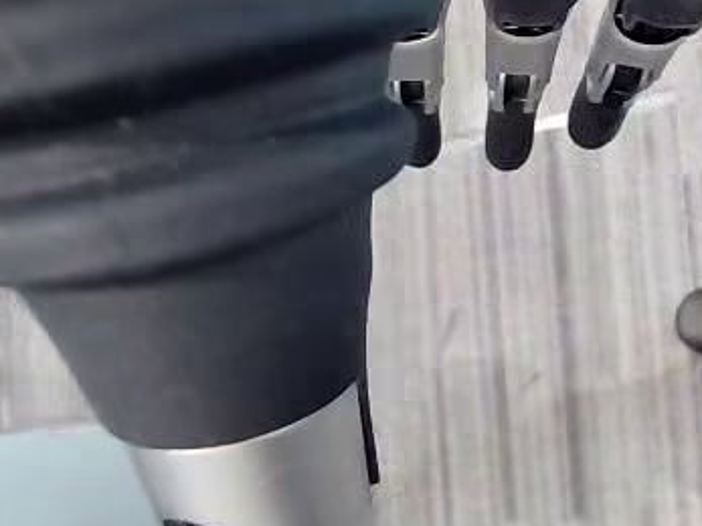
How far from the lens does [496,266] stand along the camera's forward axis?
61.4cm

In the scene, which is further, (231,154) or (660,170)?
(660,170)

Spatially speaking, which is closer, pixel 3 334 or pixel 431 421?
pixel 431 421

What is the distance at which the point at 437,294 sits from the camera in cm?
64.1

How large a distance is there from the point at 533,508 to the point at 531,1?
1.828 ft

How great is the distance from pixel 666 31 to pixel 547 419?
505 mm

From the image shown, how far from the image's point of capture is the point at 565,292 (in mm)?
577

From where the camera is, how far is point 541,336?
0.582 metres

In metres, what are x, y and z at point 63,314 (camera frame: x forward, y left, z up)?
(0.053, 0.023, -0.004)

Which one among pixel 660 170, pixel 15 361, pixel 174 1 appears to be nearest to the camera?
pixel 174 1

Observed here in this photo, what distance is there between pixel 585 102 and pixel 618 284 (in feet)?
1.432

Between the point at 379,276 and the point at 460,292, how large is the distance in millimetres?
96

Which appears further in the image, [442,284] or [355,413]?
[442,284]

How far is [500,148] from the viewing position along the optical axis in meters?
0.181

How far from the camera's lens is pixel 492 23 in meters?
0.132

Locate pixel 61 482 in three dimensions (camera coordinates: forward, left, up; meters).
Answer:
(0.486, 0.218, -0.168)

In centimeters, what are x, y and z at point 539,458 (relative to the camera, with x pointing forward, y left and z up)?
(56.8, -18.2, -18.9)

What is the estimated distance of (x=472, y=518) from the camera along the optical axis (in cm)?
59.1

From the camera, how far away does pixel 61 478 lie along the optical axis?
487 millimetres

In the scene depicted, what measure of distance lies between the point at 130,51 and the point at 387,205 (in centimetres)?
64.3

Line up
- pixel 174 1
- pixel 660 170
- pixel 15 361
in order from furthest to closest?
pixel 15 361 → pixel 660 170 → pixel 174 1

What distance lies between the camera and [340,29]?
0.052 metres
